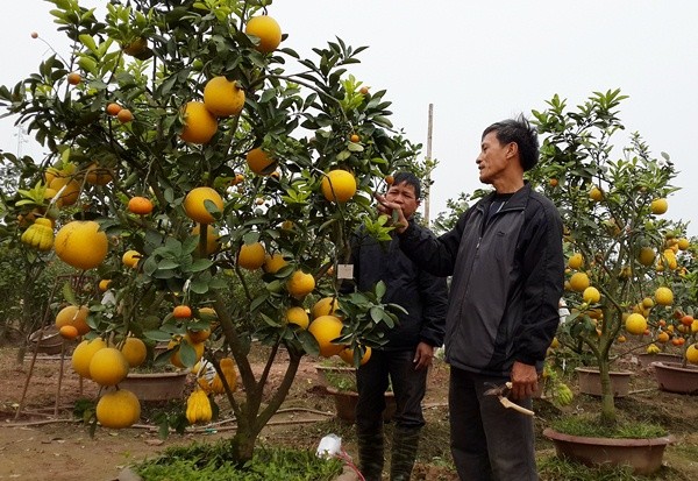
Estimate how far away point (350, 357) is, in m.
2.125
